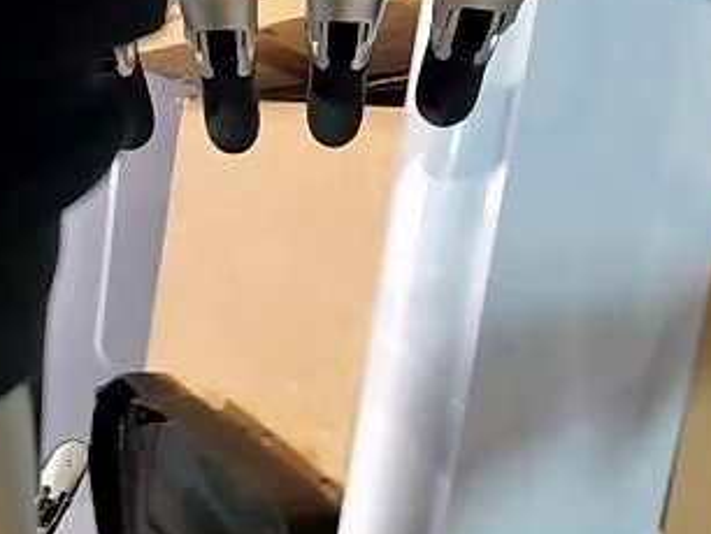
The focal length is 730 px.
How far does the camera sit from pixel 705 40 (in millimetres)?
346

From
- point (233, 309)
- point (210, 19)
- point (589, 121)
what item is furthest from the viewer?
point (233, 309)

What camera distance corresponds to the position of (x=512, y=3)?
0.401 feet

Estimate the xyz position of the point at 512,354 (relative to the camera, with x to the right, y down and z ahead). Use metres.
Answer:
(0.050, 0.028, 0.240)

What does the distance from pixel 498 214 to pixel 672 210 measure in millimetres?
177

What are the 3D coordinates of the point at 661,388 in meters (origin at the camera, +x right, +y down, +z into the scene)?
(0.161, 0.065, 0.404)

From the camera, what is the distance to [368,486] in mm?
219

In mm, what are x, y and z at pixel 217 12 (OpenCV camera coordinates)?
(-25, -47, 132)

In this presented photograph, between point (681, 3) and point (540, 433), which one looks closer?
point (540, 433)

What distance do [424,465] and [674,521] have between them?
30.9cm

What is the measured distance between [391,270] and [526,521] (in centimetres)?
12.8

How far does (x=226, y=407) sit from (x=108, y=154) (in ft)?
1.371

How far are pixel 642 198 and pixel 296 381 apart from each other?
0.209 metres

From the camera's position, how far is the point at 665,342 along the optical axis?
15.56 inches

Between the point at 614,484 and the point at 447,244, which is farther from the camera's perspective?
the point at 614,484

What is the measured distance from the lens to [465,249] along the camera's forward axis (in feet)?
0.692

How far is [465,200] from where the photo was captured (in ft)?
0.683

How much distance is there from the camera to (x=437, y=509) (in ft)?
0.729

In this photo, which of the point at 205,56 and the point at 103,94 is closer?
the point at 103,94

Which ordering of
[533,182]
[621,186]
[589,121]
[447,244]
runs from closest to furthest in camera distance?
[447,244]
[533,182]
[589,121]
[621,186]

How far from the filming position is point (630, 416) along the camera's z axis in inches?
14.47

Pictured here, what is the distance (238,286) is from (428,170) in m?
0.279

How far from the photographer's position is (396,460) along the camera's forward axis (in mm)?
217
